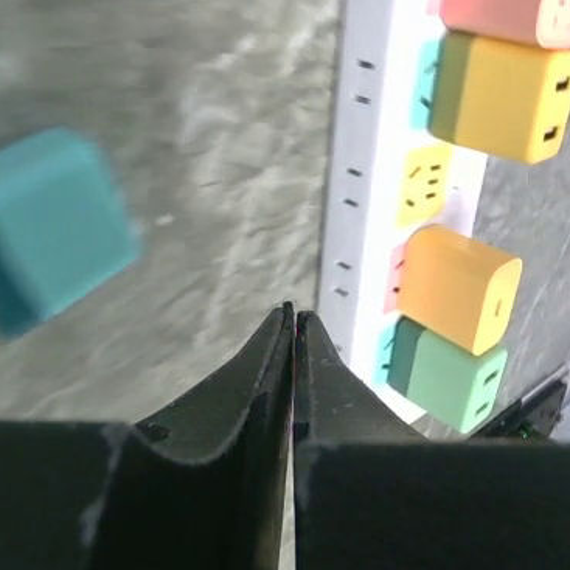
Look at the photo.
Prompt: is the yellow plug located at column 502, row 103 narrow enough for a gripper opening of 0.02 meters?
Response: No

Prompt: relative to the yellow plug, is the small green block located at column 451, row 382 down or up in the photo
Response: down

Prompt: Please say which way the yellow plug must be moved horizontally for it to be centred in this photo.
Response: left

